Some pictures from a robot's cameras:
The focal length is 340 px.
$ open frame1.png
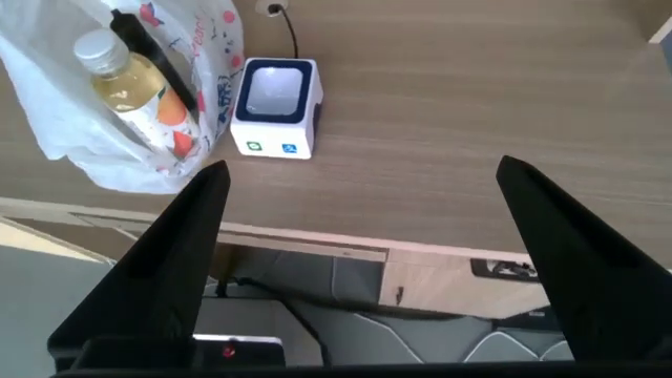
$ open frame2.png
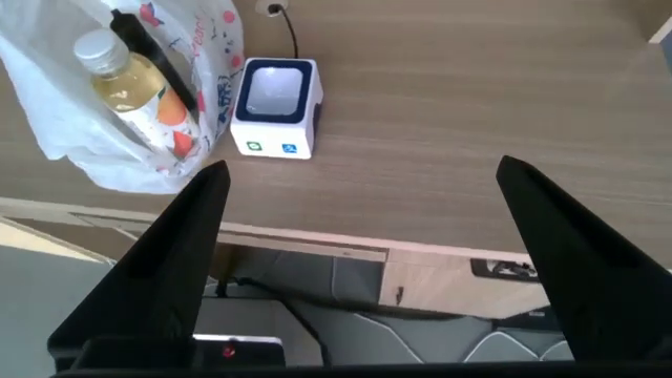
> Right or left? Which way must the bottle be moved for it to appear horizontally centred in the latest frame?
right
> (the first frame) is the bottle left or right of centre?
left
